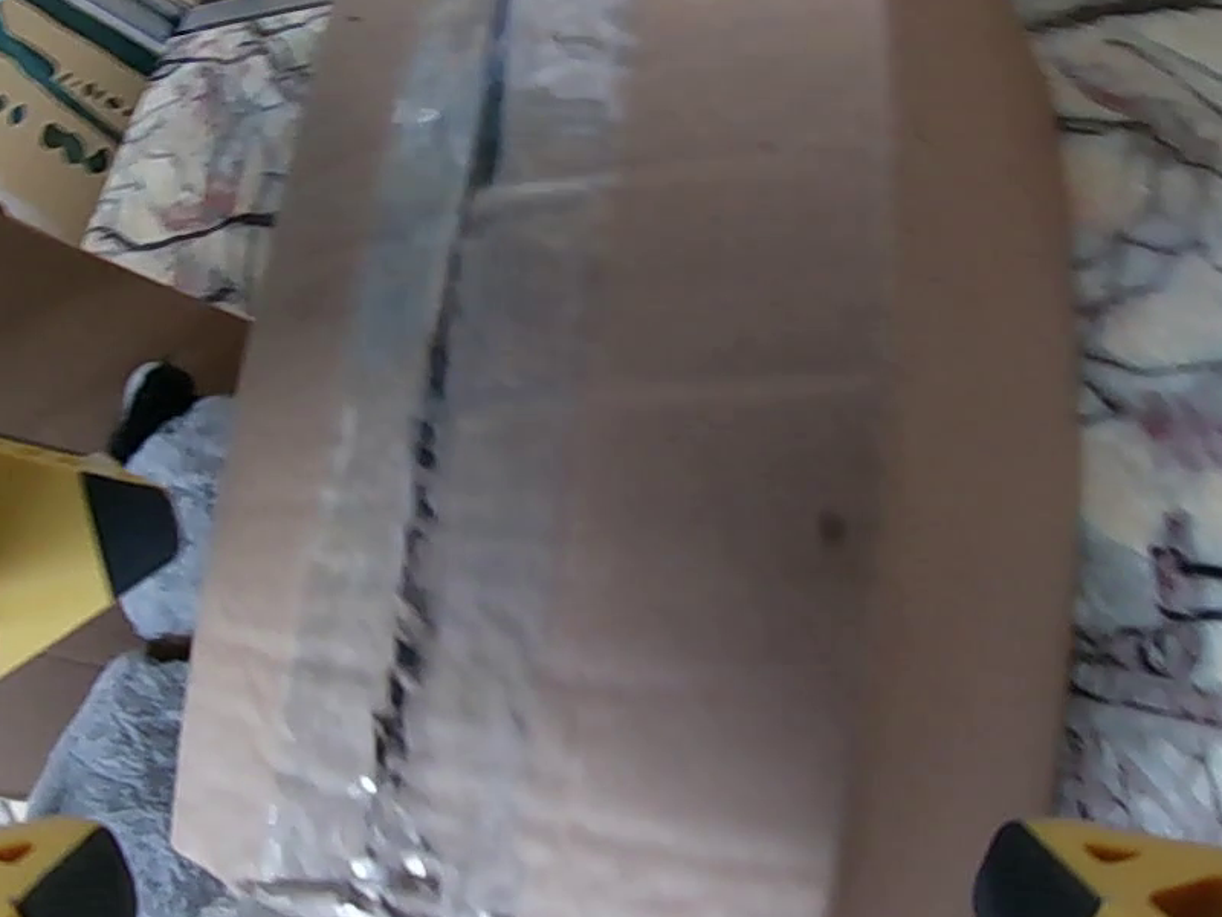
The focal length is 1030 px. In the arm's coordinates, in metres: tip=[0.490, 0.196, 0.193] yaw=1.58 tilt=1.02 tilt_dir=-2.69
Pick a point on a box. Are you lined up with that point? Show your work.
Box: at (630, 659)
Spot straight below the gripper: (693, 799)
Offset right in the picture ≈ -0.010 m
Offset up in the picture ≈ 0.017 m
Picture right, in the arm's axes = (cos(yaw), sin(yaw)) = (cos(1.58), sin(1.58)) = (-0.009, 1.000)
Picture up, in the arm's axes = (-sin(yaw), cos(yaw)) = (-1.000, -0.009)
Move = offset right × picture right + offset up × picture up = -0.010 × (-0.009, 1.000) + 0.017 × (-1.000, -0.009) = (-0.017, -0.010) m
Goal = tip + move = (0.490, 0.196) + (-0.017, -0.010) = (0.473, 0.186) m
Length of the move = √((-0.017)² + (-0.010)²) = 0.01972 m
Lined up (within 0.02 m)? 0.01972 < 0.02, so yes
